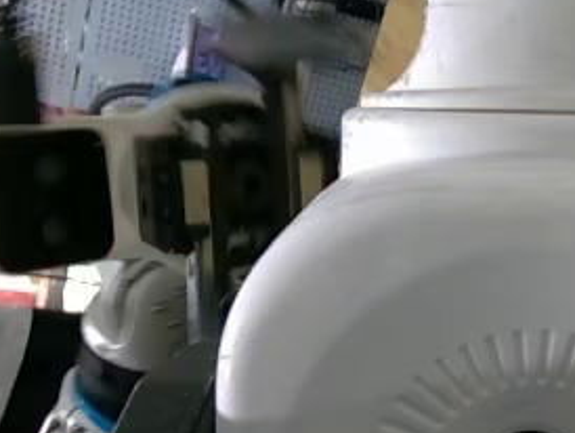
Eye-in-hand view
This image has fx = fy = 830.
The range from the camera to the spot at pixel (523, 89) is seven centimetres.
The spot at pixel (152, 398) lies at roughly eight centimetres from the camera.
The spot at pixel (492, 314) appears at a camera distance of seven centimetres.
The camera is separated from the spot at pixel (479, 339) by seven centimetres.
